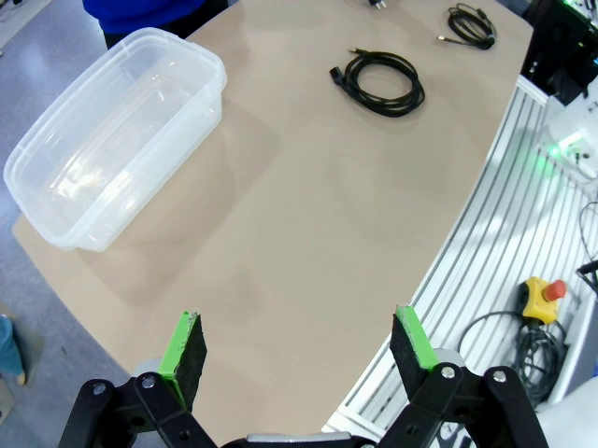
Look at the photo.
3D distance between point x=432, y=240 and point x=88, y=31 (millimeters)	2562
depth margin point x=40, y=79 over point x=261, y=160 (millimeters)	1151
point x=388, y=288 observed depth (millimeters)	447
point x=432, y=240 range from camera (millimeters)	470
